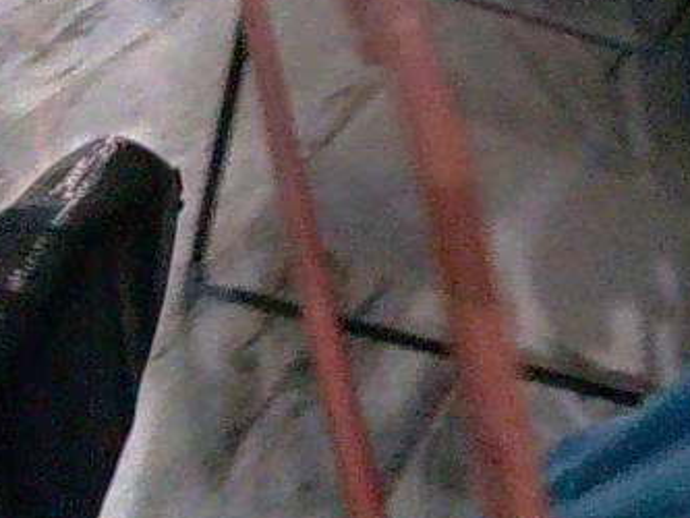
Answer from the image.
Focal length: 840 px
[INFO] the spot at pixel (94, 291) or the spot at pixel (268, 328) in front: the spot at pixel (94, 291)
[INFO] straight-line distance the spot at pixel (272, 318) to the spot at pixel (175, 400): 13 cm
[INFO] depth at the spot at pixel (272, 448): 84 cm
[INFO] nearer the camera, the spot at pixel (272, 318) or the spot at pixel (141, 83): the spot at pixel (272, 318)
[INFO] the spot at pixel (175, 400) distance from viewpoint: 84 cm
